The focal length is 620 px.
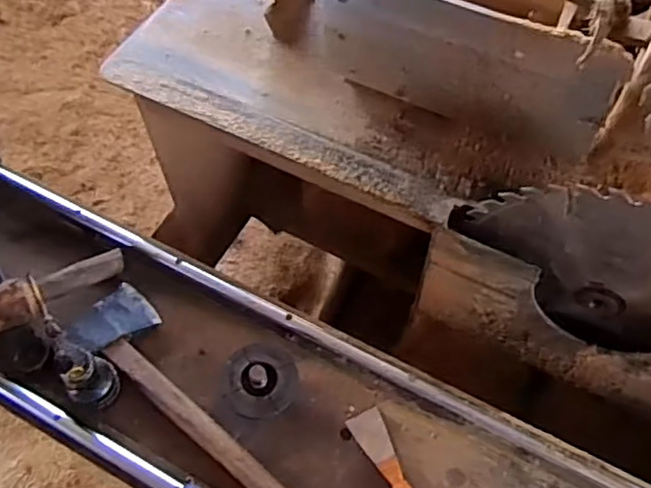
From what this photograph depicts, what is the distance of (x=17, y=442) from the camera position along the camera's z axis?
1.492 m

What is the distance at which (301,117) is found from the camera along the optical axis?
3.227 feet

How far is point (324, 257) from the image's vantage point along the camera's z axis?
178.3cm

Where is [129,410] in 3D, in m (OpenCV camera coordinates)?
(-0.274, 0.234, 0.856)

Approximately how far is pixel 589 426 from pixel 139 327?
81.3cm

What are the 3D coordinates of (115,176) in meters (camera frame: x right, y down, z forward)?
(-0.637, -0.202, 1.896)

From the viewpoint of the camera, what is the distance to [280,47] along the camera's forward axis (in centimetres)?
105.6

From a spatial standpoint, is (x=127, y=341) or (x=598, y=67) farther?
(x=127, y=341)

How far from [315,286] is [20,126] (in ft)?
3.508

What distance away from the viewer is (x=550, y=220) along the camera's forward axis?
0.815 meters

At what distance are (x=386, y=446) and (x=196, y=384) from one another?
28.7 cm

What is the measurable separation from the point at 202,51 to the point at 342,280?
106.0cm

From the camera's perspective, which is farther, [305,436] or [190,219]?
[190,219]

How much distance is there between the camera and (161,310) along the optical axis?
954 millimetres

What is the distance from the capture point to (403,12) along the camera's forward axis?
830mm

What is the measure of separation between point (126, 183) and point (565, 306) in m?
1.389

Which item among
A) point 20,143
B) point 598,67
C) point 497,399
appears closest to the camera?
point 598,67

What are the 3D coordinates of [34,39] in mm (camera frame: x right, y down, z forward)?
(-1054, -736, 2295)

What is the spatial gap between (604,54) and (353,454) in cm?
58.8

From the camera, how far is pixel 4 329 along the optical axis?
882 millimetres

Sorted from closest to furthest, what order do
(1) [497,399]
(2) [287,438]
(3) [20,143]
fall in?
(2) [287,438] → (1) [497,399] → (3) [20,143]

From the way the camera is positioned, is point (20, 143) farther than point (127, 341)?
Yes

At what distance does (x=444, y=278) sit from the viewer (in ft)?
3.160
